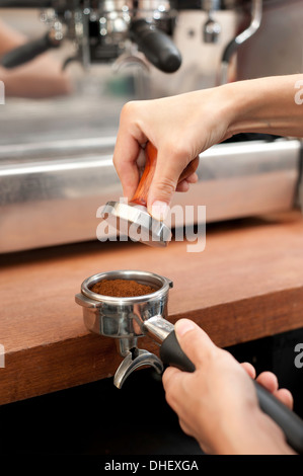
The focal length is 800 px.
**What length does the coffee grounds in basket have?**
~5.3 cm

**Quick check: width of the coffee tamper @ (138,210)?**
~5.2 cm

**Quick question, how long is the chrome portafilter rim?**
~7.7 cm

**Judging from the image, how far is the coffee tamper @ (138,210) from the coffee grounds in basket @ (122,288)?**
~8.7 cm

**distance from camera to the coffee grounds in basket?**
~66.7 cm

